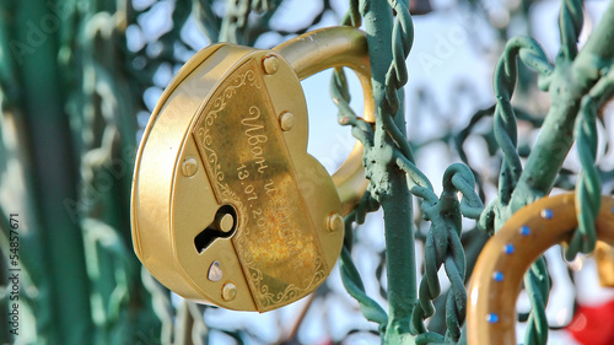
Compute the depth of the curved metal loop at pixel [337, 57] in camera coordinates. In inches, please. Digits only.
14.0
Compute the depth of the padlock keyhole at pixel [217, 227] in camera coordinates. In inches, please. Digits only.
13.1
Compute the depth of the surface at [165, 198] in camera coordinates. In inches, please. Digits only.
12.7
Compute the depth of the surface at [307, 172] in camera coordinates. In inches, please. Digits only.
13.8
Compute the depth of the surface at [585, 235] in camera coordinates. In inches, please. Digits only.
9.8
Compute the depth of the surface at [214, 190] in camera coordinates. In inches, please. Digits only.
13.0
